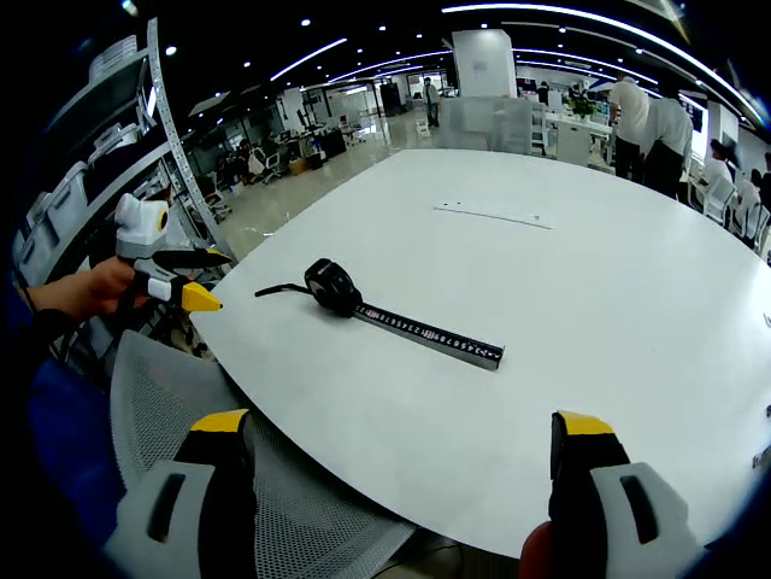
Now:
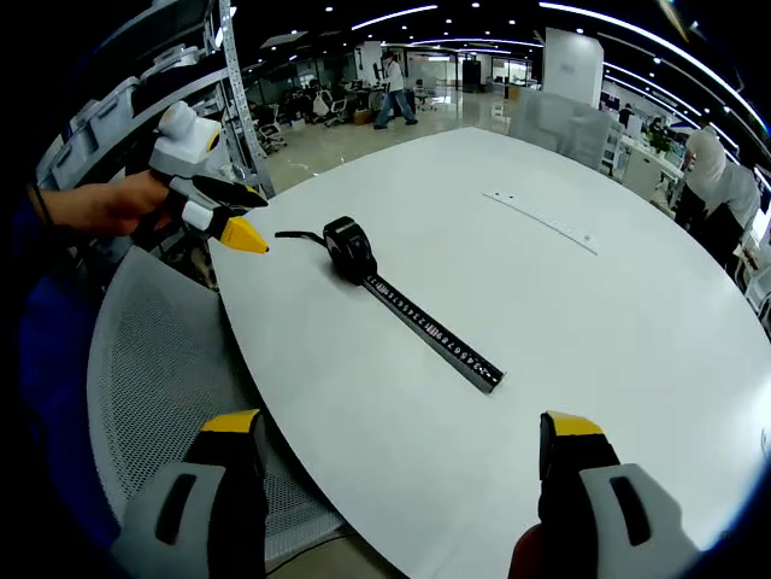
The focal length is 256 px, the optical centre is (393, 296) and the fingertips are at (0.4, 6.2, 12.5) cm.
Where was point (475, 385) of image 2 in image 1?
[481, 366]
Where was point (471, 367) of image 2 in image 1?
[473, 353]
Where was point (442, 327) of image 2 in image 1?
[437, 329]
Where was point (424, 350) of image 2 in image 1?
[426, 352]
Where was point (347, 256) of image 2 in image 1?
[333, 293]
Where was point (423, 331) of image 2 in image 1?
[421, 337]
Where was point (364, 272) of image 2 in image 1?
[352, 304]
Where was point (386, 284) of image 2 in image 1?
[374, 308]
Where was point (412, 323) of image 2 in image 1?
[409, 334]
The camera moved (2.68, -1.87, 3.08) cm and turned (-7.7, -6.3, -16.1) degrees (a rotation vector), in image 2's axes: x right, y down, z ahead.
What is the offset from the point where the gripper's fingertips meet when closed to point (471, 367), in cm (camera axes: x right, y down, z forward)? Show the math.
In image 1: (473, 353)
Lens distortion: small
With the camera's turn undone = (473, 353) rotated by (7.7, 6.3, 16.1) degrees = (487, 344)
Parallax in y = 344 - 367 = -23 px
Pixels from centre = 344 - 296 = 48 px
Depth = (focal length * move down - pixels from centre * move ahead) / parallax = (256 * (-1.87) - 48 * 3.08) / (-23) = (-478.72 - 147.84) / (-23) = -626.56 / (-23) = 27.2 cm
Right of the camera ≈ 8.8 cm
Down from the camera ≈ 8.0 cm
Offset = (right, down, depth) - fingertips = (8.8, 8.0, 27.2) - (0.4, 6.2, 12.5) = (8.4, 1.8, 14.7) cm
Between the fingers? no
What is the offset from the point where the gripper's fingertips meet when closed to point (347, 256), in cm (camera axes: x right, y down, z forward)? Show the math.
In image 1: (333, 293)
Lens distortion: small
With the camera's turn undone = (333, 293) rotated by (7.7, 6.3, 16.1) degrees = (369, 246)
Parallax in x = 369 - 347 = 22 px
Pixels from centre = 369 - 393 = -24 px
Depth = (focal length * move right - pixels from centre * move ahead) / parallax = (256 * 2.68 - (-24) * 3.08) / 22 = (686.08 - (-73.92)) / 22 = 760 / 22 = 34.5 cm
Right of the camera = (x - centre x) * depth / focal length = (347 - 393) * 34.5 / 256 = -6.2 cm
Down from the camera = (y - centre y) * depth / focal length = (256 - 296) * 34.5 / 256 = -5.4 cm
Offset = (right, down, depth) - fingertips = (-6.2, -5.4, 34.5) - (0.4, 6.2, 12.5) = (-6.6, -11.6, 22.0) cm
Between the fingers? no
